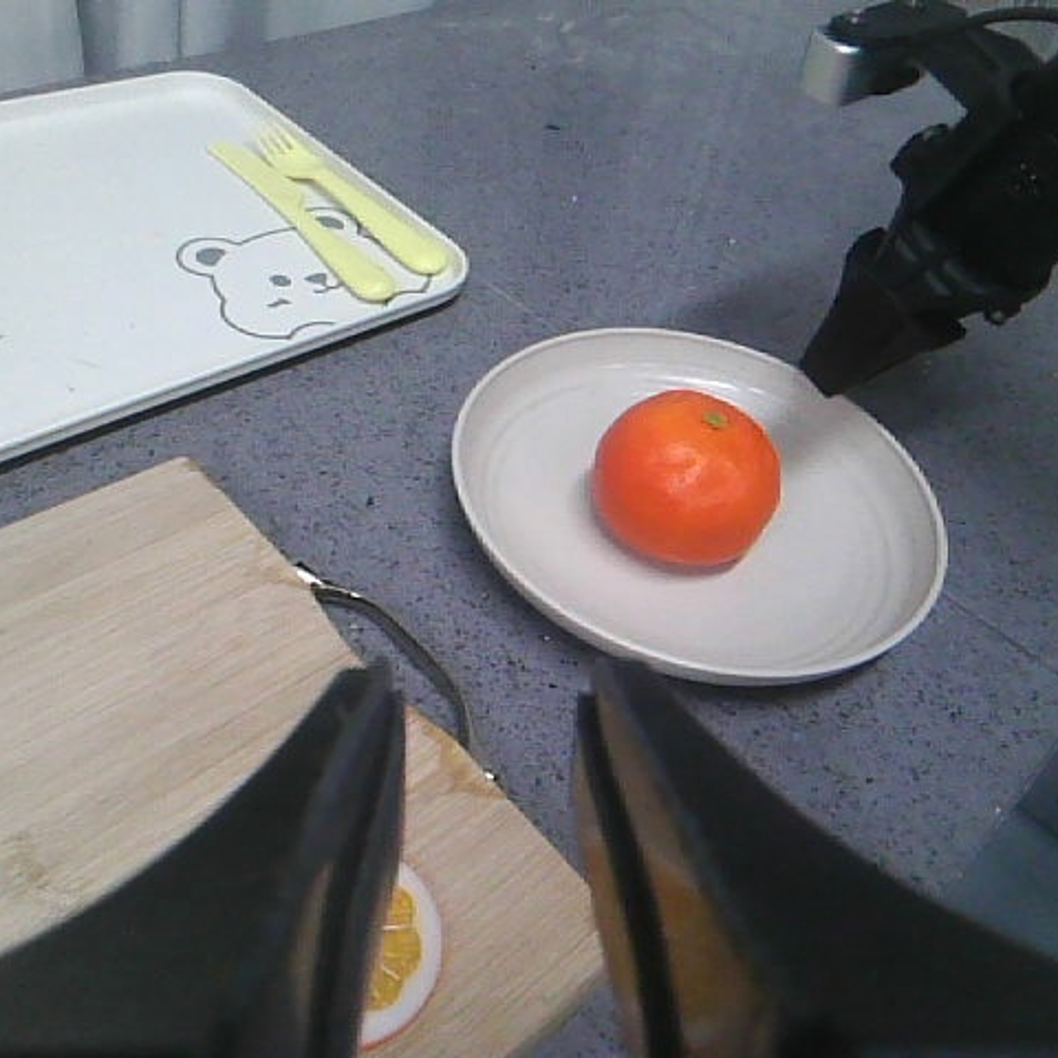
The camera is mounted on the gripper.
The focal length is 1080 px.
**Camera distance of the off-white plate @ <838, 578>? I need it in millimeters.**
The distance from the camera to the off-white plate @ <838, 578> is 440 millimeters.

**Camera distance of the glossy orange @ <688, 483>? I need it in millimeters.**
The distance from the camera to the glossy orange @ <688, 483> is 396 millimeters.

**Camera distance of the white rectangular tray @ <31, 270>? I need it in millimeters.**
The distance from the camera to the white rectangular tray @ <31, 270> is 511 millimeters.

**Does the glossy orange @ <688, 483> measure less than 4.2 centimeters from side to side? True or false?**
False.

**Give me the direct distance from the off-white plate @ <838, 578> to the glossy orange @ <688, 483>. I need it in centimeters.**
Going straight from the off-white plate @ <838, 578> to the glossy orange @ <688, 483> covers 9.0 centimeters.

